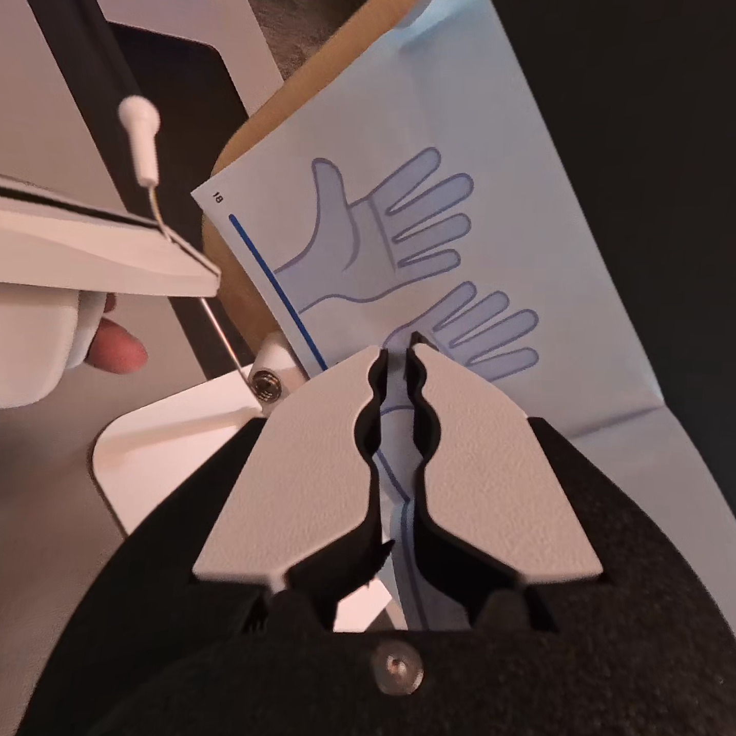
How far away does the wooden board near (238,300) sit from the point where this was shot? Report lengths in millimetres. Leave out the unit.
165

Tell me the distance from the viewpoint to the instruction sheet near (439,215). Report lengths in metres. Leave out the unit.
0.124

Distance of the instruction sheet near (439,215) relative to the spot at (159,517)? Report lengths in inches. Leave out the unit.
4.1

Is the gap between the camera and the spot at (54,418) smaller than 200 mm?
nope

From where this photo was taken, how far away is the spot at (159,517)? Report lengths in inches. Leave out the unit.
2.9

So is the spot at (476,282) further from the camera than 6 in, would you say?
nope

